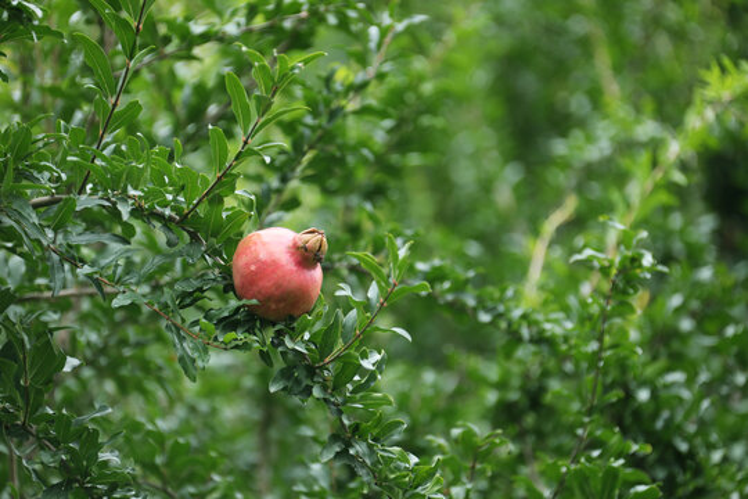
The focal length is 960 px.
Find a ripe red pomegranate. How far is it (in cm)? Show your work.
Location: (280, 270)
Edge pixels: (243, 298), (323, 232)
Apparent span = √((323 − 243)² + (298 − 232)²) = 104 px
Real span ≈ 8.9 cm
Distance from the camera = focal length × real span / apparent span = 960 × 8.9 / 104 = 82.2 cm
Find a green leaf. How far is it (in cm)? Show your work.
Location: (97, 63)
Edge pixels: (81, 33), (114, 93)
Apparent span = √((114 − 81)² + (93 − 33)²) = 68 px
Real span ≈ 5.9 cm
Distance from the camera = focal length × real span / apparent span = 960 × 5.9 / 68 = 83.3 cm
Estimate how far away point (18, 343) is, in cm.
82.1
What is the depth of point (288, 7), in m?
1.051
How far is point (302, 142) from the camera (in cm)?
112.5
